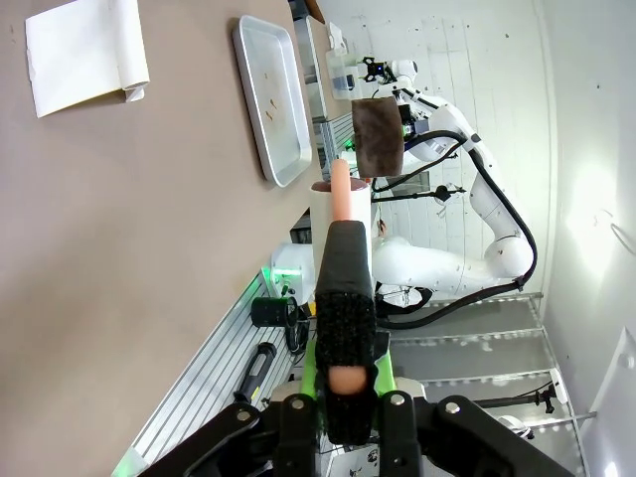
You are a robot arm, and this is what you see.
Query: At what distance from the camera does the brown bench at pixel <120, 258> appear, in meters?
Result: 0.343
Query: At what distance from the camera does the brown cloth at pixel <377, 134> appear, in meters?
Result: 0.714
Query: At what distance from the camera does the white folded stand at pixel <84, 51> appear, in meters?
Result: 0.237
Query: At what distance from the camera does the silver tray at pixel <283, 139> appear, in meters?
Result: 0.802
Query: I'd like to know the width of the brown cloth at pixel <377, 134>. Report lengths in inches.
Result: 4.0
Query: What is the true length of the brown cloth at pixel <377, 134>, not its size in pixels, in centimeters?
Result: 16.3
